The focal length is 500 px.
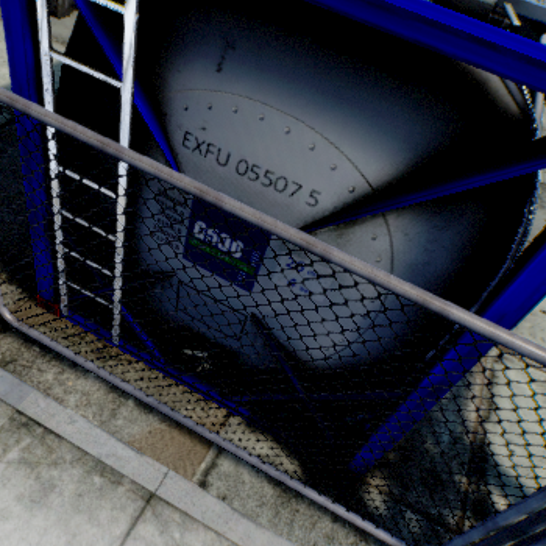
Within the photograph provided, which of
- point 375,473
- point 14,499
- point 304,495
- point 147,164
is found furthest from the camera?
point 375,473

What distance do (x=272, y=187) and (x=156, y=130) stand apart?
677 mm

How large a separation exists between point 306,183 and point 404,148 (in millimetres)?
467

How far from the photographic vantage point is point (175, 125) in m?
2.56

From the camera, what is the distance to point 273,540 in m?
3.33

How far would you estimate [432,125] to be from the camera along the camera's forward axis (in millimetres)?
2223

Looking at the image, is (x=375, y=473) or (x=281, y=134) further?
(x=375, y=473)

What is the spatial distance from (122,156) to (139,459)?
223cm

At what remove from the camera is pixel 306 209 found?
2529 mm

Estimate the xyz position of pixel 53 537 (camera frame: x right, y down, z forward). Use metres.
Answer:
(-1.38, 1.66, 2.97)

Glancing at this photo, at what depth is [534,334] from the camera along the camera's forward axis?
5.50 m

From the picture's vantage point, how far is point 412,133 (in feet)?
7.38

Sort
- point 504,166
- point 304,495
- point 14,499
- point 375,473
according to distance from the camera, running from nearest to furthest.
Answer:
point 504,166 → point 14,499 → point 304,495 → point 375,473

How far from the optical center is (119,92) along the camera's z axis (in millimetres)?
2655

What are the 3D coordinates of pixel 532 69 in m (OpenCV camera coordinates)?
(0.87, -0.69, 1.81)

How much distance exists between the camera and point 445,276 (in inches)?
103

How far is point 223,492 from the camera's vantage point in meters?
3.46

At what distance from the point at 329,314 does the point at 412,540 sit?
166 centimetres

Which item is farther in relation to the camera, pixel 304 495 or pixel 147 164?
pixel 304 495

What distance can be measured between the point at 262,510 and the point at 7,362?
7.27 feet

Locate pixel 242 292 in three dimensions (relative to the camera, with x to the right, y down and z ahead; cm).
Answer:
(-20, 12, 302)

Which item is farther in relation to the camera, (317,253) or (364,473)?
(364,473)

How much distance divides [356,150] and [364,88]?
266 millimetres
